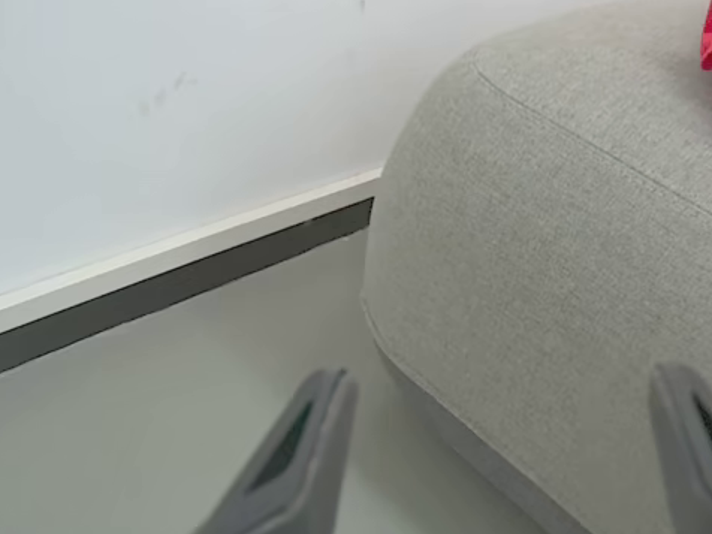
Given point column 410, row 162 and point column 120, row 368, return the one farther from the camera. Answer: Point column 120, row 368
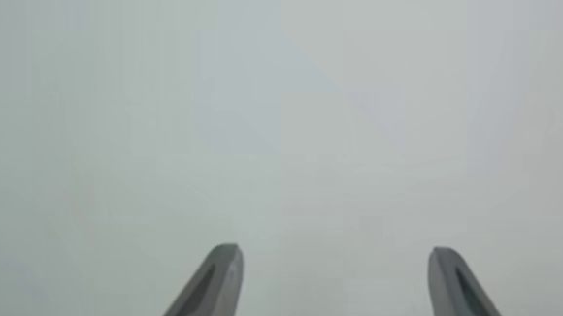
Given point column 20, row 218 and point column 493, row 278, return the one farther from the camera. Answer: Point column 20, row 218
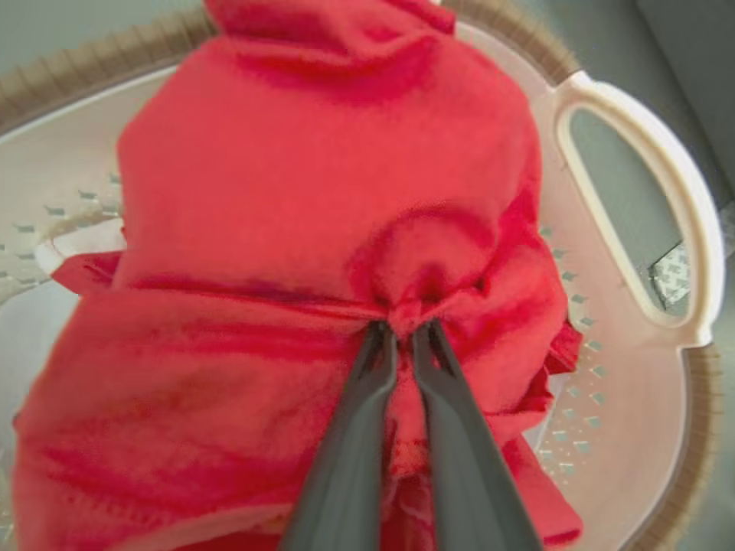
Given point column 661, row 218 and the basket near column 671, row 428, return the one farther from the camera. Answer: Point column 661, row 218
